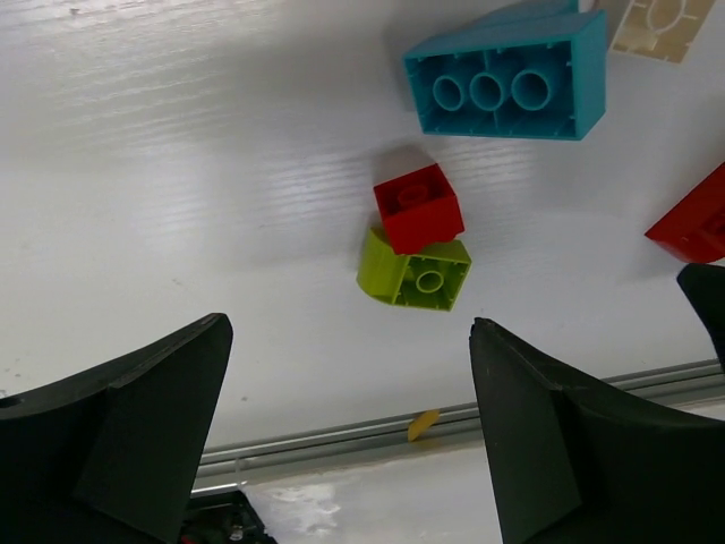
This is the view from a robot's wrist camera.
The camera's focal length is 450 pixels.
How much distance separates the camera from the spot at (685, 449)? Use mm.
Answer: The camera is 48 millimetres from the spot at (685, 449).
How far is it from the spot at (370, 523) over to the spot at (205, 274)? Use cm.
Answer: About 29.1 centimetres, straight-line.
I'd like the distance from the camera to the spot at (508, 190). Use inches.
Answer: Looks like 8.4 inches.
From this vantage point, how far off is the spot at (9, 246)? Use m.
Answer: Roughly 0.204 metres from the viewpoint.
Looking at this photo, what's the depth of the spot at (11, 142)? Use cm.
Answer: Close to 17.7 centimetres.
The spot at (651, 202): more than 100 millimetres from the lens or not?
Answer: Yes.
